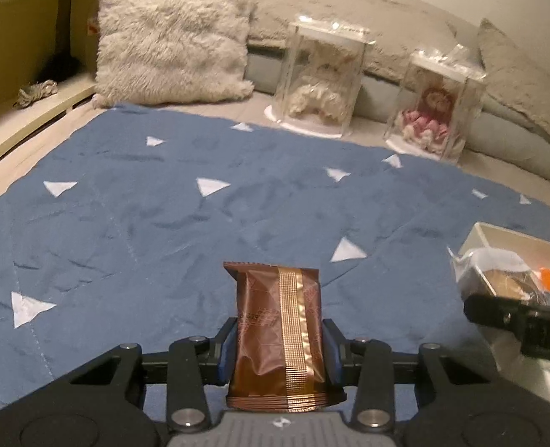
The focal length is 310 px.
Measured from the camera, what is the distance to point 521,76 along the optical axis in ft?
2.38

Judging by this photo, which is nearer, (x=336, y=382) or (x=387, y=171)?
(x=336, y=382)

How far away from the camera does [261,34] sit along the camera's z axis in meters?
0.68

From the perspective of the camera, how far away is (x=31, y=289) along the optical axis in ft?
0.62

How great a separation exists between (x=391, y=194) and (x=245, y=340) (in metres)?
0.35

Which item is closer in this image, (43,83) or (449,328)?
(449,328)

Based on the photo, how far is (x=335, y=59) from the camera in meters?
0.57

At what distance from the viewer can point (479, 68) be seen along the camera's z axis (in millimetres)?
825

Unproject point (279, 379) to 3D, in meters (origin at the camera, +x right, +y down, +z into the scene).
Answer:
(0.001, 0.061, 0.113)

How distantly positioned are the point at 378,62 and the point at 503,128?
45.2 cm

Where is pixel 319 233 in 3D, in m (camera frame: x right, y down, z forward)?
(0.047, 0.011, 0.333)

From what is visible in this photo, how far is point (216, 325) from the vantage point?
21.8cm

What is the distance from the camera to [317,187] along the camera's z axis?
0.41m

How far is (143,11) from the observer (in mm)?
451

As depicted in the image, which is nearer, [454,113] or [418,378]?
[418,378]

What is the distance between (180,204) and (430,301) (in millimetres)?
275

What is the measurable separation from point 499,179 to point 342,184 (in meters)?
0.55

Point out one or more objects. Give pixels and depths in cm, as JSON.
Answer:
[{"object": "blue quilt", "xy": [155, 232], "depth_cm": 28.1}, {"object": "brown snack bar", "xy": [279, 334], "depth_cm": 12.8}]
